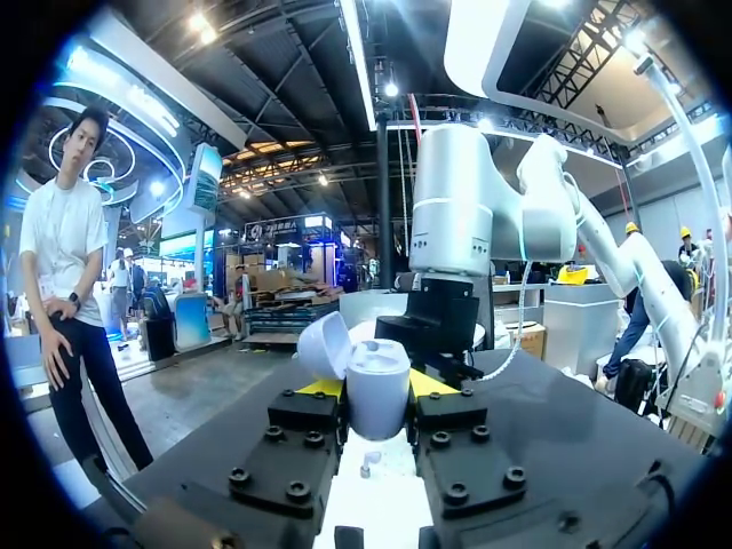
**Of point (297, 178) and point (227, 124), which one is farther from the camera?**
point (297, 178)

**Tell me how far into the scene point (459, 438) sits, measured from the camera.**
0.06 metres

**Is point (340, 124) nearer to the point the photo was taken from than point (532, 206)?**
no

